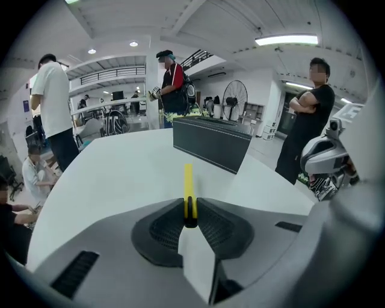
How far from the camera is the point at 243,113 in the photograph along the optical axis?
11.039 ft

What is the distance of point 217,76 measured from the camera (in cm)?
370.8

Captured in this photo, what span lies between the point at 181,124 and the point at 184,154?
84 mm

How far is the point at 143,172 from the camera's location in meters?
0.18

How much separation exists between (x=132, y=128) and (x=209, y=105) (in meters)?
4.22

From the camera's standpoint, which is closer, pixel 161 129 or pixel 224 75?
pixel 161 129

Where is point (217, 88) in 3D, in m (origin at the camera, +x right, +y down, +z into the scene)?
(1.457, -3.547, 4.049)

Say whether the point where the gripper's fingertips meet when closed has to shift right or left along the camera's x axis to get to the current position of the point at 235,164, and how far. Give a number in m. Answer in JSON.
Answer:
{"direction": "right", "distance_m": 0.090}

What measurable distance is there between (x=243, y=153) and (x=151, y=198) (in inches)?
7.34

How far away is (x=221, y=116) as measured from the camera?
14.088 feet

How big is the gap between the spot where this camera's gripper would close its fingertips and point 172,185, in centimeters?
6.6

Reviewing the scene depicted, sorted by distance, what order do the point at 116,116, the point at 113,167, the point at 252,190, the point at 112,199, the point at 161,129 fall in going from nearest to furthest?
the point at 112,199 → the point at 252,190 → the point at 113,167 → the point at 161,129 → the point at 116,116

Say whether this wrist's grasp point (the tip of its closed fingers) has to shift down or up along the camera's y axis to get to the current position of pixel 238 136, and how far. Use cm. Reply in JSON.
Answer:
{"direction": "up", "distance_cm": 8.9}

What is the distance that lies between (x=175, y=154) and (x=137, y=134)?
282 mm

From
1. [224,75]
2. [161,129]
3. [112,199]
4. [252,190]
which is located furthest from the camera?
[224,75]

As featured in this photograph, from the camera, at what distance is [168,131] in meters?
0.47

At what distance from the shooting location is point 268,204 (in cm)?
12.1

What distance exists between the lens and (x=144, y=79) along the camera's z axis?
1369mm

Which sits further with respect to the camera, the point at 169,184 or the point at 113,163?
the point at 113,163

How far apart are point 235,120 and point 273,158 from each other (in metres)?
2.47

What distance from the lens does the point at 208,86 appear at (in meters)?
4.43

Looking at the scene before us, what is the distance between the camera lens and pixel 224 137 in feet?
0.57

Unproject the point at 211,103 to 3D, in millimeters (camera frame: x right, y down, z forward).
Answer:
(1134, -2707, 4337)

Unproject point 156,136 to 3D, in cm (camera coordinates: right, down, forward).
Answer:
(-14.8, -8.4, 38.5)

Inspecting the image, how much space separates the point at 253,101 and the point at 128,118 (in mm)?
4231

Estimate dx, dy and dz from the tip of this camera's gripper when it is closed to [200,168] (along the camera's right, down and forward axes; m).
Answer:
(0.018, -0.022, 0.097)

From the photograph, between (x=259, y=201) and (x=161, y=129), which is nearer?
(x=259, y=201)
